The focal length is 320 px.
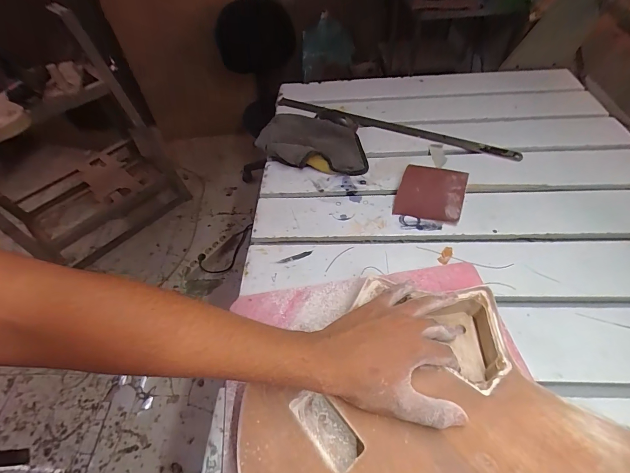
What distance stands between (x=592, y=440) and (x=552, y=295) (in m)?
0.186

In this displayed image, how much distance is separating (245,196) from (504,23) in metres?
1.380

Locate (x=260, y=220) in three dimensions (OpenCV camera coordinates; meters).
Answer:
(-0.091, -0.026, 0.528)

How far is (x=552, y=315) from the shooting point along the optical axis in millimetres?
398

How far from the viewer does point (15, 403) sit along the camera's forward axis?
1.138 m

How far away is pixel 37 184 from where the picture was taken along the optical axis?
1.618 metres

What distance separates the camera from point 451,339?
0.367m

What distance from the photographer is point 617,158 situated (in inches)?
21.98

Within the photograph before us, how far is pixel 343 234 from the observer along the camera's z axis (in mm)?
501

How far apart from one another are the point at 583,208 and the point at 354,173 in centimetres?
36.8

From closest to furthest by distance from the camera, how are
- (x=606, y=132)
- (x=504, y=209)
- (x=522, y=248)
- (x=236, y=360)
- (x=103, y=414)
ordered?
(x=236, y=360) → (x=522, y=248) → (x=504, y=209) → (x=606, y=132) → (x=103, y=414)

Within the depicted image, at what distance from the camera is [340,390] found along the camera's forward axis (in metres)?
0.284

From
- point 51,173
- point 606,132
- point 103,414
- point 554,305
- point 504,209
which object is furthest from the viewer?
point 51,173

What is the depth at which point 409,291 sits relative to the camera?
36.5 cm

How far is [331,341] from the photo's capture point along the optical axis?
30.0cm

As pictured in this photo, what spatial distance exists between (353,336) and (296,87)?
666 millimetres

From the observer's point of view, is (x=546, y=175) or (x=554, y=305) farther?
(x=546, y=175)

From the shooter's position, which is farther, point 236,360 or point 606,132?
point 606,132

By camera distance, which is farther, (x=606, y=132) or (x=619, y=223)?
(x=606, y=132)

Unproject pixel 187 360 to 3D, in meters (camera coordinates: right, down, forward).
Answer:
(-0.095, 0.091, 0.235)

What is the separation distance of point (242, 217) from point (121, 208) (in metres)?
0.642

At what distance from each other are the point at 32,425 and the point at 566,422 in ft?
5.012

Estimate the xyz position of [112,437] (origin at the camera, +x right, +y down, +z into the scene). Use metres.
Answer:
(-0.672, 0.669, 1.057)
